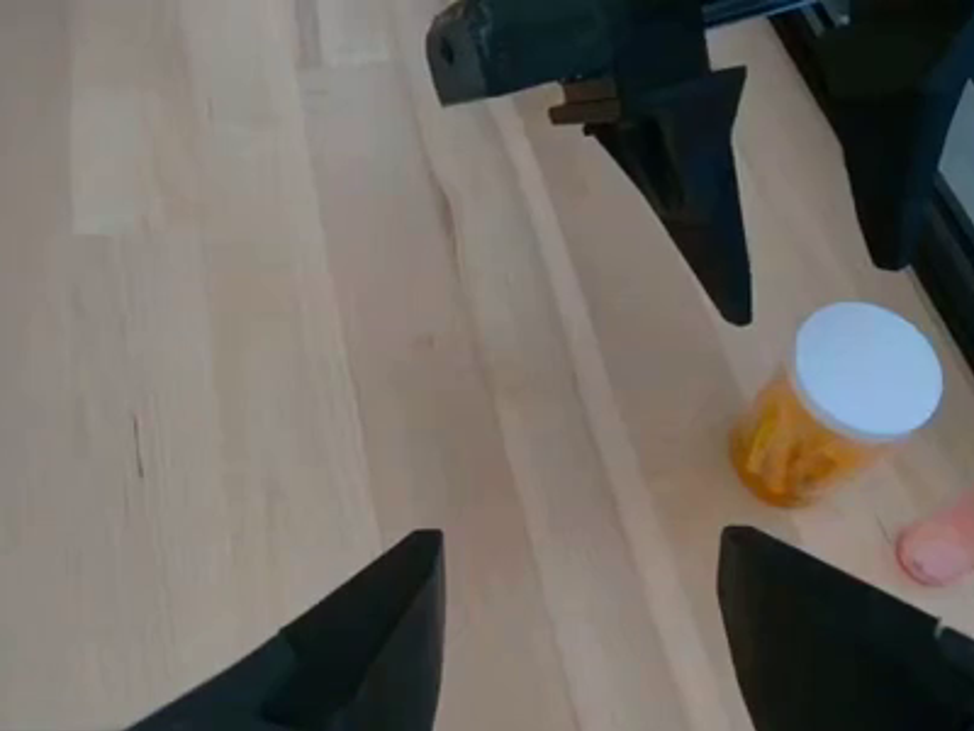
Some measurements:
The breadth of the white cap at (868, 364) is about 4.4 cm.
